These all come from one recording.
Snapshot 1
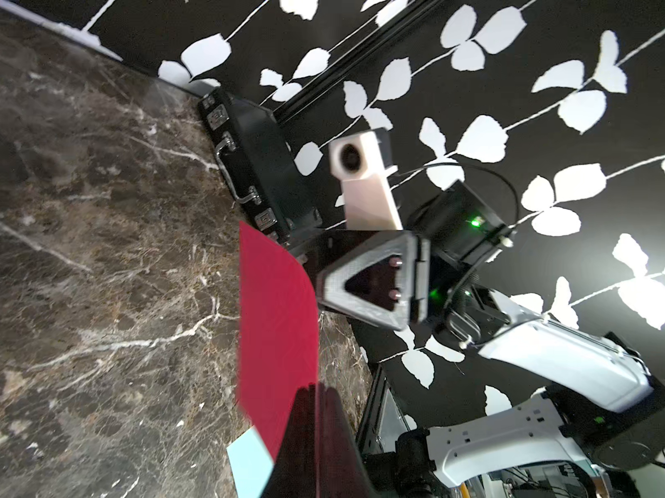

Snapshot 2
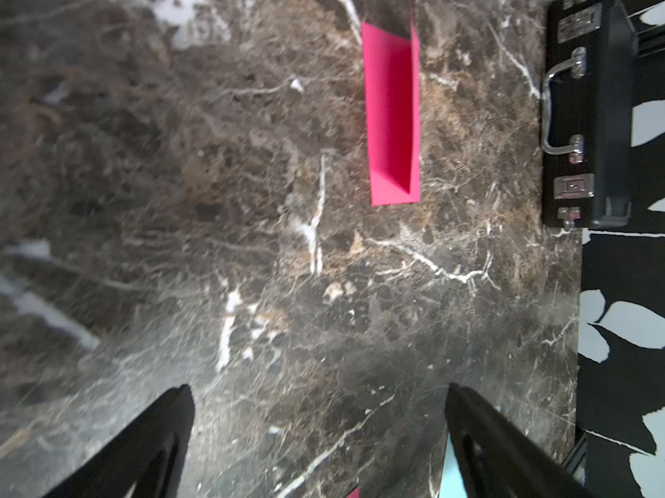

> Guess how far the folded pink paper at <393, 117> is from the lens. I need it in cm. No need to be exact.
21
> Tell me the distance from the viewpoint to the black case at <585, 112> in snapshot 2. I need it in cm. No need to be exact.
37
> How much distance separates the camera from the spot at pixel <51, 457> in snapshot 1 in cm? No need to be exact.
19
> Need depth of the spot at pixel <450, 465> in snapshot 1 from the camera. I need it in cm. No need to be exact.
41
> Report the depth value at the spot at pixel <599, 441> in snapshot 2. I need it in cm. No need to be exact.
61
